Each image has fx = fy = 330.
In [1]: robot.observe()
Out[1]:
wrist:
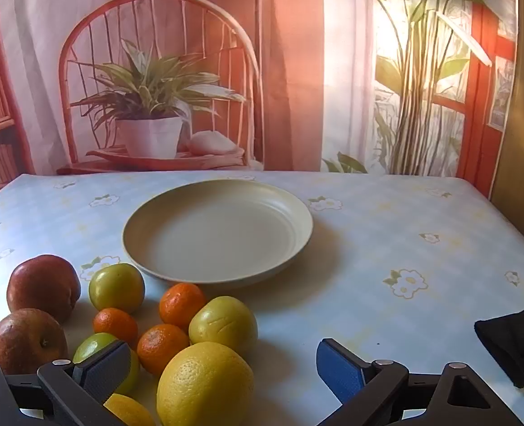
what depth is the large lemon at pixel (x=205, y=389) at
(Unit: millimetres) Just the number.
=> 153
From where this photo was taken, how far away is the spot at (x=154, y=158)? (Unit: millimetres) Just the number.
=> 656
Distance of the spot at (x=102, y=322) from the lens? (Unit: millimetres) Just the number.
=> 215
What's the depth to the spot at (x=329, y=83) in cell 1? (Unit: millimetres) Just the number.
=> 574
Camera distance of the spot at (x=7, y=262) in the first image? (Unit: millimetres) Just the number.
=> 326
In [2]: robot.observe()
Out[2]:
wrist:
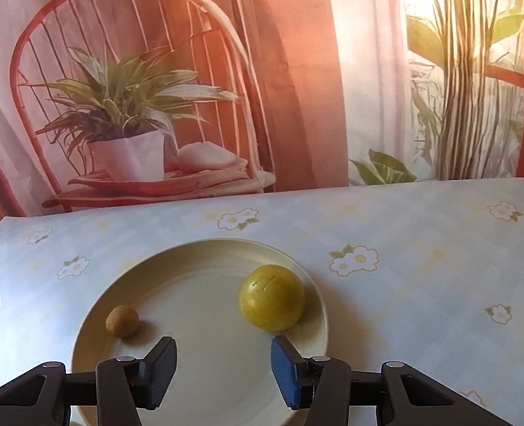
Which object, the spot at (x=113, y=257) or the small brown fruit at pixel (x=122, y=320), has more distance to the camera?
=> spot at (x=113, y=257)
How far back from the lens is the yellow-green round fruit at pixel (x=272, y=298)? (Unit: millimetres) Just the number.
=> 214
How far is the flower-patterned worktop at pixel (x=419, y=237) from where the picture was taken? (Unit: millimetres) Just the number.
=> 302
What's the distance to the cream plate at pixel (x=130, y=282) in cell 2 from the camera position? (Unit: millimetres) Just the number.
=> 281
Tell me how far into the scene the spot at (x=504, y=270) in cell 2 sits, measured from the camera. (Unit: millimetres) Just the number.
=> 249
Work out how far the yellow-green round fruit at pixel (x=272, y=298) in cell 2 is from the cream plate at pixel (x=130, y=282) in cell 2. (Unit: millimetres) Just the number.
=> 141
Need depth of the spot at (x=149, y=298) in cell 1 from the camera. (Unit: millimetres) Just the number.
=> 279
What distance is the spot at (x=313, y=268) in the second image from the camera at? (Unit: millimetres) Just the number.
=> 293
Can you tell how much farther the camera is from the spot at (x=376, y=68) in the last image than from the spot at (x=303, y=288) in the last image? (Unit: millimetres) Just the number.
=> 171
